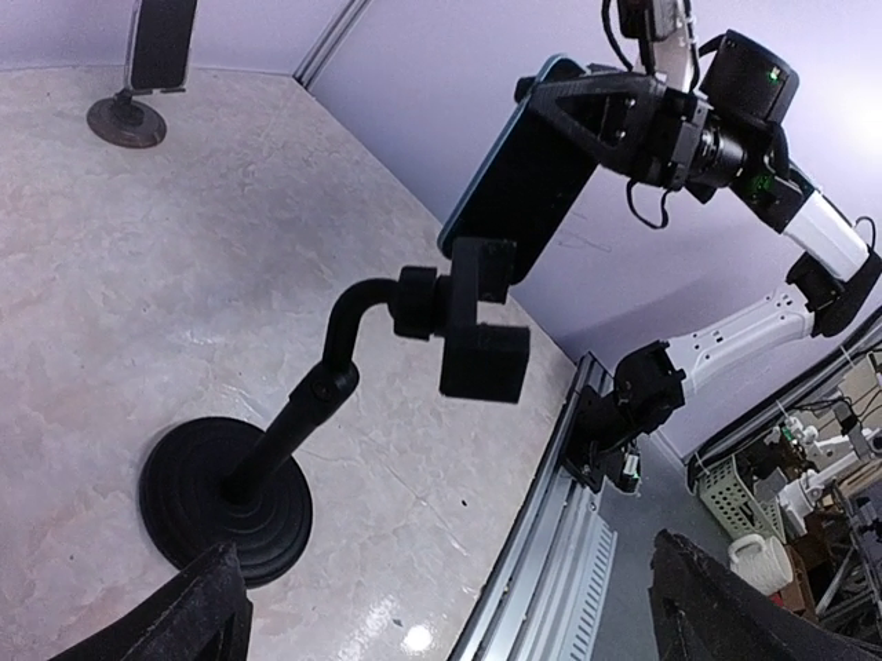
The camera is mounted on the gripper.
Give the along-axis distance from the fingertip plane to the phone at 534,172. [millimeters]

229 mm

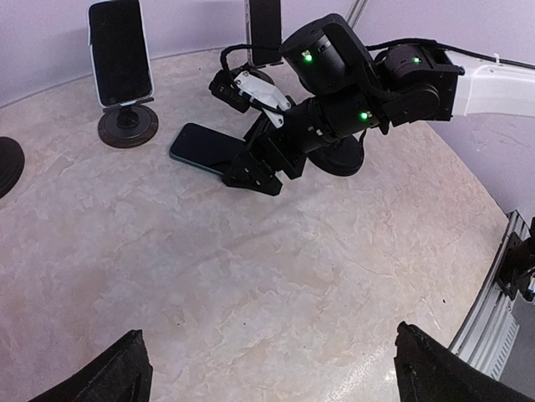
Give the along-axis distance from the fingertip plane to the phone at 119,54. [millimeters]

297 mm

